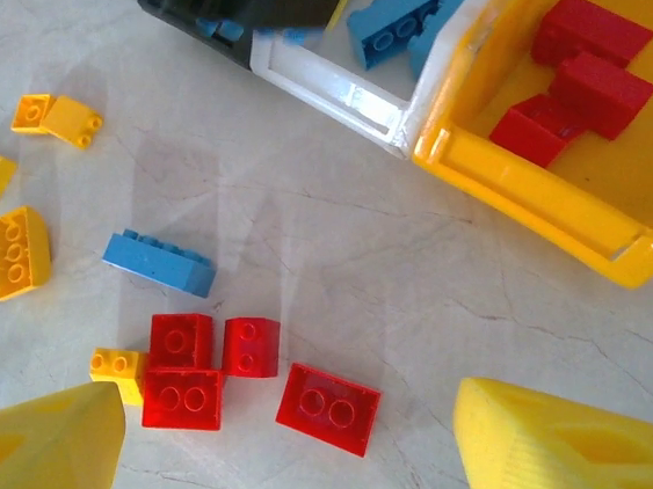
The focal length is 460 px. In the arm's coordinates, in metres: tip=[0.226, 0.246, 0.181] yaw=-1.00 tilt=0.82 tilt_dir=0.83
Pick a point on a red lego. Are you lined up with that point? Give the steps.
Red lego: at (325, 408)
Going straight down, the gripper lands at: (366, 393)
Offset right in the image ≈ -0.021 m
Offset up in the image ≈ -0.007 m
Image right, in the arm's axes = (cos(yaw), sin(yaw)) = (cos(-1.00), sin(-1.00)) = (0.540, -0.841)
Image up, in the arm's axes = (-sin(yaw), cos(yaw)) = (0.841, 0.540)
Move = offset right × image right + offset up × image up = -0.021 × (0.540, -0.841) + (-0.007) × (0.841, 0.540) = (-0.017, 0.014) m
Goal = tip + move = (0.226, 0.246) + (-0.017, 0.014) = (0.209, 0.260) m
Length of the move = √((-0.017)² + 0.014²) = 0.022 m
Lined up (within 0.02 m)? 0.022 ≥ 0.02, so no
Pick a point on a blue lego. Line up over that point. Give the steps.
Blue lego: at (158, 263)
Going straight down, the gripper lands at: (366, 393)
Offset right in the image ≈ -0.118 m
Offset up in the image ≈ 0.074 m
Image right, in the arm's axes = (cos(yaw), sin(yaw)) = (cos(-1.00), sin(-1.00)) = (0.540, -0.841)
Image up, in the arm's axes = (-sin(yaw), cos(yaw)) = (0.841, 0.540)
Move = offset right × image right + offset up × image up = -0.118 × (0.540, -0.841) + 0.074 × (0.841, 0.540) = (-0.001, 0.139) m
Goal = tip + move = (0.226, 0.246) + (-0.001, 0.139) = (0.225, 0.385) m
Length of the move = √((-0.001)² + 0.139²) = 0.139 m
Already lined up (within 0.02 m)? 0.139 ≥ 0.02, so no
